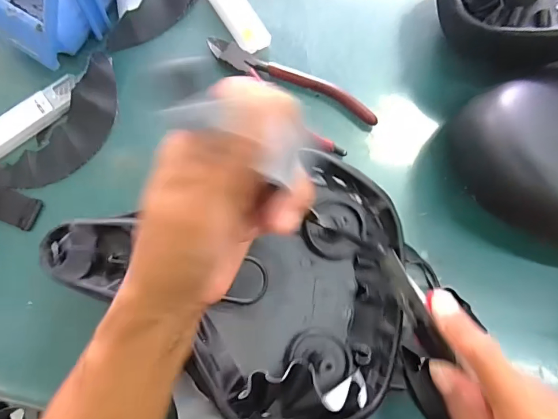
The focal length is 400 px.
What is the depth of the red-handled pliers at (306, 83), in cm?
34.2
